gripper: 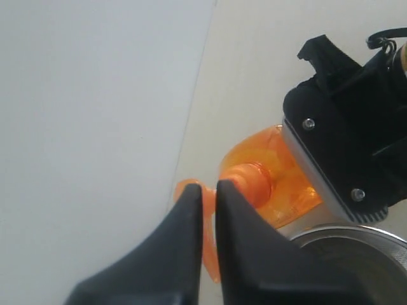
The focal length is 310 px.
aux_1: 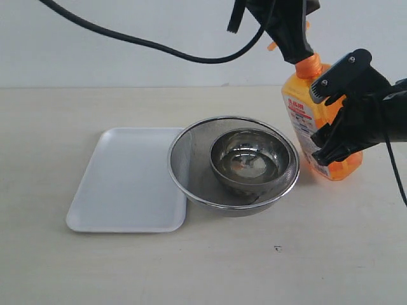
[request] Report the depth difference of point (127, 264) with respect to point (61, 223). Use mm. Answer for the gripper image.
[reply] around -366 millimeters
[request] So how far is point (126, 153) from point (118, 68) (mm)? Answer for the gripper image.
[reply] around 140 millimeters
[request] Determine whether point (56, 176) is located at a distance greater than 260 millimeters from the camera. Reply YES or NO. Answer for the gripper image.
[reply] YES
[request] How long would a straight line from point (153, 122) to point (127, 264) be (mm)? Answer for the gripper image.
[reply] around 516 millimeters
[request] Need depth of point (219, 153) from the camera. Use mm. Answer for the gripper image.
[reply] around 540 millimeters
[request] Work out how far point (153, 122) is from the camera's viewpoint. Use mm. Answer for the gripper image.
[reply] around 573 millimeters
